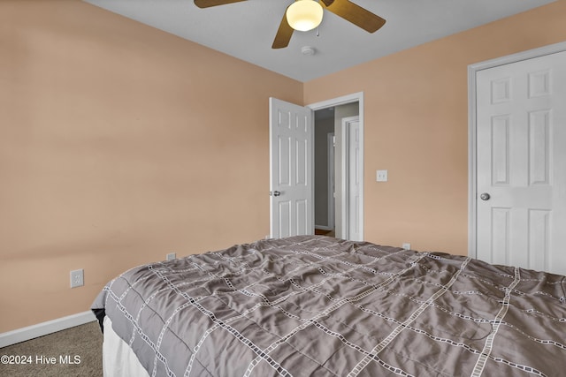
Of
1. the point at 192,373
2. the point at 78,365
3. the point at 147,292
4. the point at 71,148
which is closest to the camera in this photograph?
the point at 192,373

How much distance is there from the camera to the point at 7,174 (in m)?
1.88

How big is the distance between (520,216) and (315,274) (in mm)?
2054

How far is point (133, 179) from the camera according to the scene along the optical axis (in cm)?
243

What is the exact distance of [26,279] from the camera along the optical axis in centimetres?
196

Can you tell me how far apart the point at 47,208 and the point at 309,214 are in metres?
2.72

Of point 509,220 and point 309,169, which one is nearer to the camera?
point 509,220

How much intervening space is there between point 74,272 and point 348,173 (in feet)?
11.4

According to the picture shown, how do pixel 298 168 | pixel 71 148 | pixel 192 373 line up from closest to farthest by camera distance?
pixel 192 373
pixel 71 148
pixel 298 168

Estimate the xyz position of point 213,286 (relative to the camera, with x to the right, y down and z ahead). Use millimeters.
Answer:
(-282, 399, 1146)

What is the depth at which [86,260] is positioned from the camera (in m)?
2.19

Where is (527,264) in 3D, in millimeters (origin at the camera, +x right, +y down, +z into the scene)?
(1983, 617, 2289)

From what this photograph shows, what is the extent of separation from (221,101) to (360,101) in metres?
1.59

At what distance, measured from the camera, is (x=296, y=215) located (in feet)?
11.8

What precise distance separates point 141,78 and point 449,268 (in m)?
2.69

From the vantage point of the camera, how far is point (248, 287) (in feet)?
3.77

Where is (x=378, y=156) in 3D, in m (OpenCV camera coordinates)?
(1.07, -0.36, 3.16)

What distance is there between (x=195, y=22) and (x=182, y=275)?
7.24 ft

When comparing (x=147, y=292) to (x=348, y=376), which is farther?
(x=147, y=292)

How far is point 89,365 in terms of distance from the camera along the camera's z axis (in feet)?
5.53

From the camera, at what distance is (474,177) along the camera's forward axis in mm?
2520

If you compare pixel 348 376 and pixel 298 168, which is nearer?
pixel 348 376

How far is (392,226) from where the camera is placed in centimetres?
306
